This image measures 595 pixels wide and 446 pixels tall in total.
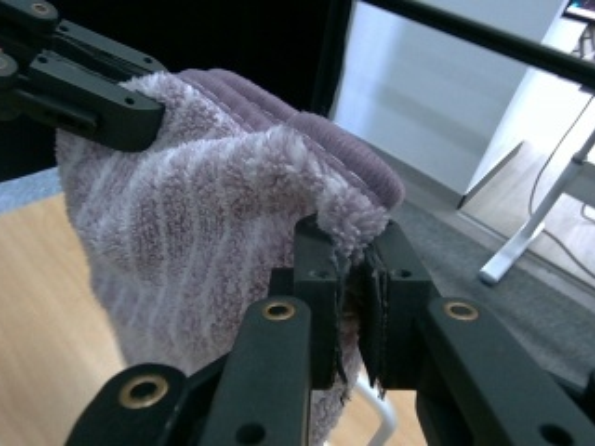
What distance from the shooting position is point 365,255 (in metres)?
0.09

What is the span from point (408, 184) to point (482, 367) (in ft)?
5.85

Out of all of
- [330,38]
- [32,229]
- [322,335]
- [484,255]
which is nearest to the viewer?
[322,335]

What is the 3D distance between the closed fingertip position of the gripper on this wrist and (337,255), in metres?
0.02

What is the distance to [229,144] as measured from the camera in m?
0.12

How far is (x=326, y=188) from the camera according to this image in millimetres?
97

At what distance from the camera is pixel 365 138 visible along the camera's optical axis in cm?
187.1

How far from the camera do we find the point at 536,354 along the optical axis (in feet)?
4.01

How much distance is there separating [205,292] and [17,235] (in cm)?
46.5

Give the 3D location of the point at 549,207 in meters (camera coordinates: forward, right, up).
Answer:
(1.466, 0.934, 0.059)

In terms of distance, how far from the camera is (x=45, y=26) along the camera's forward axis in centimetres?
14.3

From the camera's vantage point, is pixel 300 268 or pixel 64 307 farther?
pixel 64 307

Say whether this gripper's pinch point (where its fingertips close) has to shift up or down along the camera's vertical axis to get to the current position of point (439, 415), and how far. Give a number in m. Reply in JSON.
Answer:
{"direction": "down", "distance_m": 0.027}

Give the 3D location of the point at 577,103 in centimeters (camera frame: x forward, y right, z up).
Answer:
(203.5, 144.6, 62.0)

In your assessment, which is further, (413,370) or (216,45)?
(216,45)

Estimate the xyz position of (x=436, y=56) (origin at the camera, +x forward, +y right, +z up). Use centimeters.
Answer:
(147.3, 51.2, 61.5)

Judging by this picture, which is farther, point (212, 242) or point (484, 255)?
point (484, 255)

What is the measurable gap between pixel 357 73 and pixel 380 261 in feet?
5.90

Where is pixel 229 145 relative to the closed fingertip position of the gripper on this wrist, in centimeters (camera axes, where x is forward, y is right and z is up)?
(0.5, -3.1, 2.9)

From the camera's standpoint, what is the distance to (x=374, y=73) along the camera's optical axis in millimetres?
1682

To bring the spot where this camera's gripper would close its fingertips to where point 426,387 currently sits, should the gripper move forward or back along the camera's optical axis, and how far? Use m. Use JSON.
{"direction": "back", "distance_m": 0.037}

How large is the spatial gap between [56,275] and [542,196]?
1.97 m

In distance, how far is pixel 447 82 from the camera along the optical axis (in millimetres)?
1485

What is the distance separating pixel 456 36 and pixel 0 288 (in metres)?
0.94

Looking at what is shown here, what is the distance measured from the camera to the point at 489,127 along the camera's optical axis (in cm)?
145.1

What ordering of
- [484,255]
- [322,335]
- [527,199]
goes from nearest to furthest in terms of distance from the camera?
[322,335]
[484,255]
[527,199]

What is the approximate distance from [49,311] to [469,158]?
1.51 metres
